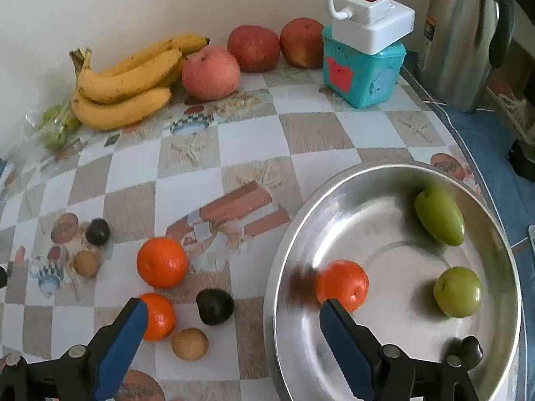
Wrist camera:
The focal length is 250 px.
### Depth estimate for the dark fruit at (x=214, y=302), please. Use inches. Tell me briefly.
Looks like 6.4 in.

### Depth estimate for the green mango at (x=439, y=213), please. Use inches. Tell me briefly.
Looks like 5.6 in.

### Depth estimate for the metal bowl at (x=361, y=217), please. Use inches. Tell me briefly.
Looks like 7.1 in.

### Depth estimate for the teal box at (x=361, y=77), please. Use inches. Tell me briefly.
Looks like 7.6 in.

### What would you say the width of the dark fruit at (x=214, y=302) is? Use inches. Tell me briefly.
About 1.0 in.

